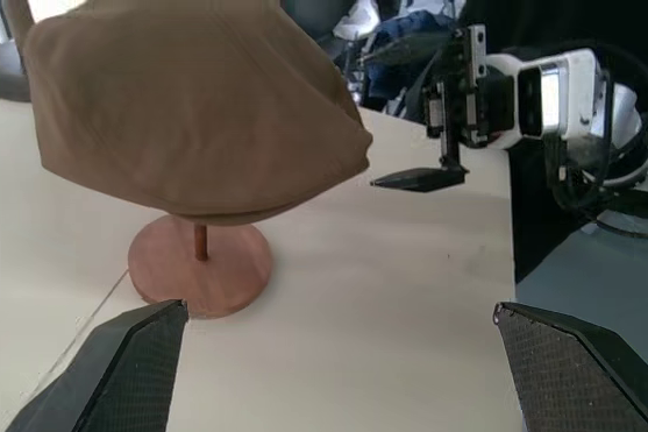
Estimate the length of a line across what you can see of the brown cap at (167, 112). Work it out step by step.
Real span ≈ 19.7 cm
Endpoints: (35, 112), (357, 112)
Apparent span = 357 − 35 = 322 px
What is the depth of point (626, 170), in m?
0.390
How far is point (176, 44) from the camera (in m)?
0.252
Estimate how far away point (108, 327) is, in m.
0.080
